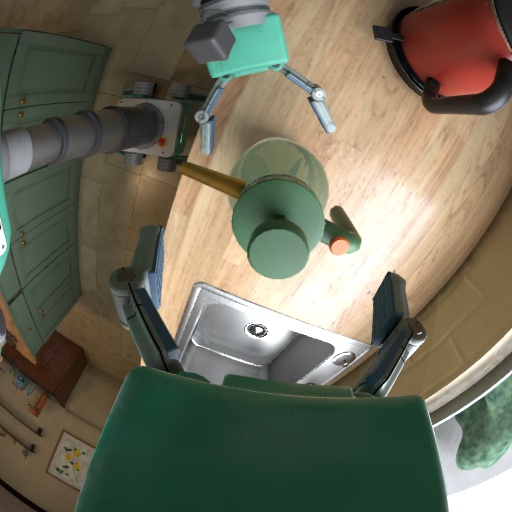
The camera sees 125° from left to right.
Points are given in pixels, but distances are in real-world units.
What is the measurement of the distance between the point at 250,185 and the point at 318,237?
6.3 cm

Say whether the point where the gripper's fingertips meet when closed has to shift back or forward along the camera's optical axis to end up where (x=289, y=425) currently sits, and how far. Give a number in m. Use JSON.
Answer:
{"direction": "back", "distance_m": 0.092}

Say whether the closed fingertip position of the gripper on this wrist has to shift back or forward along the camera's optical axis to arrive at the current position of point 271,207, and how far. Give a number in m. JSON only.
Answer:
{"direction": "forward", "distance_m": 0.034}

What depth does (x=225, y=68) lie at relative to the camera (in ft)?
0.517

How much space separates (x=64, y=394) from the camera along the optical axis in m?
2.105

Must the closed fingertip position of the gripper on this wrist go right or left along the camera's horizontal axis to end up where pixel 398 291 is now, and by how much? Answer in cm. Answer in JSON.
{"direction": "right", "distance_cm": 6.1}

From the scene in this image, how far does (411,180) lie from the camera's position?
33.1 cm

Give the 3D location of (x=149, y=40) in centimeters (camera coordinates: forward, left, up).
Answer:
(82.2, 60.2, 121.8)

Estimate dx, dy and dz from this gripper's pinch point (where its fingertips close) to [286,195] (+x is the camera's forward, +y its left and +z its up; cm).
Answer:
(2.9, -0.9, 4.6)

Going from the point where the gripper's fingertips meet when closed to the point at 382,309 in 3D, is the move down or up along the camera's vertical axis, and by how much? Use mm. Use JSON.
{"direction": "down", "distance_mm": 22}

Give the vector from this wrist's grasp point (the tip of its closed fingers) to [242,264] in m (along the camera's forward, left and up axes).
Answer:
(0.324, 0.038, -0.011)

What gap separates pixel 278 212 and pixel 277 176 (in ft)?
0.083

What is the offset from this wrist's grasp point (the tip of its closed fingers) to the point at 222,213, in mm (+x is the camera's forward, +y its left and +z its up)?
(272, 70, 79)

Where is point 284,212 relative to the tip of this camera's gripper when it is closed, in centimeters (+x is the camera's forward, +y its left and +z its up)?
(3.5, -0.8, 3.6)

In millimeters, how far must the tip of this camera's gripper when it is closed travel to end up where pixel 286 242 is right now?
14

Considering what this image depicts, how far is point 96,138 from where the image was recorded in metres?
0.464

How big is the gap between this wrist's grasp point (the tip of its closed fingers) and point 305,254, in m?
0.018

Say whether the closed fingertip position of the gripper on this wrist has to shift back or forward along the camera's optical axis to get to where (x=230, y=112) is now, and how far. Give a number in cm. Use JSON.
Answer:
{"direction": "forward", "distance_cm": 18.2}

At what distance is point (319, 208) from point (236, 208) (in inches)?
2.30

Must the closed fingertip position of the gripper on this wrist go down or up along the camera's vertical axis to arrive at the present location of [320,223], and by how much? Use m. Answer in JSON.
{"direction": "up", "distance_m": 0.029}
